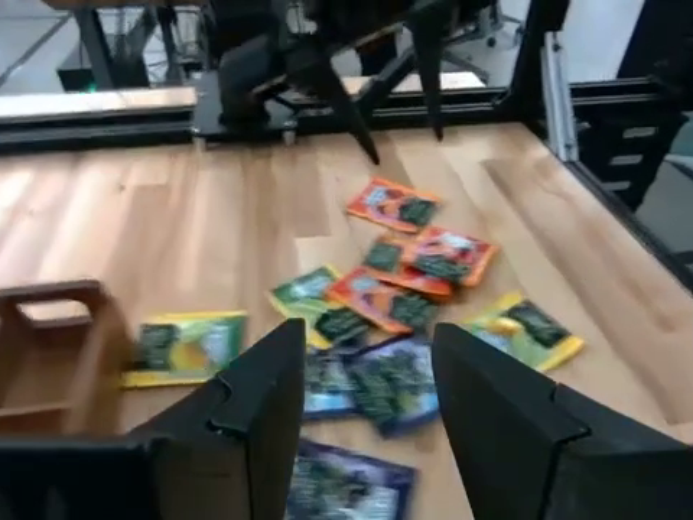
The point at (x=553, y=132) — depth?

56.4 cm

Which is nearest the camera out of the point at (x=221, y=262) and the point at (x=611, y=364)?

The point at (x=611, y=364)

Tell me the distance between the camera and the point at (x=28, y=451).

3.3 cm

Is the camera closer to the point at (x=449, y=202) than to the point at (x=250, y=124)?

Yes

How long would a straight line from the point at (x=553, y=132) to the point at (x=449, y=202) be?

19.0 cm

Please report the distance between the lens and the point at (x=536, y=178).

52.1 cm

